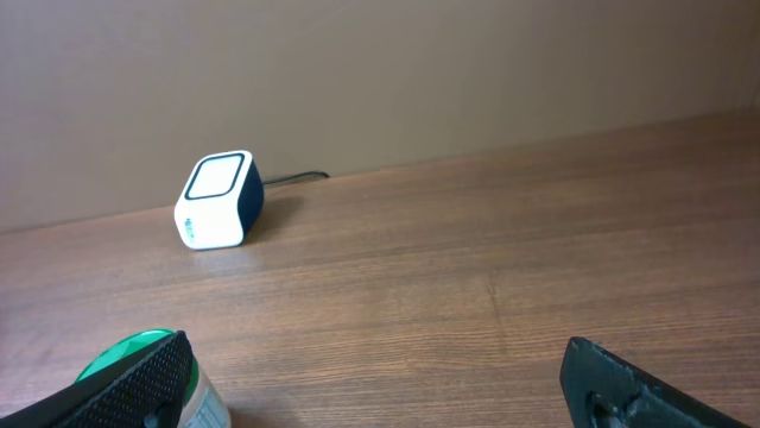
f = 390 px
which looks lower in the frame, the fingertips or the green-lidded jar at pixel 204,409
the green-lidded jar at pixel 204,409
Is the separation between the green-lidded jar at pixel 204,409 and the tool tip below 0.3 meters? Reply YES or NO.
YES
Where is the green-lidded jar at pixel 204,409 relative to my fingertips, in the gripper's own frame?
left by 0.102 meters, down by 0.128 meters, forward by 0.085 meters
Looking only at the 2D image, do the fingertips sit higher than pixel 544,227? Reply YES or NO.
NO
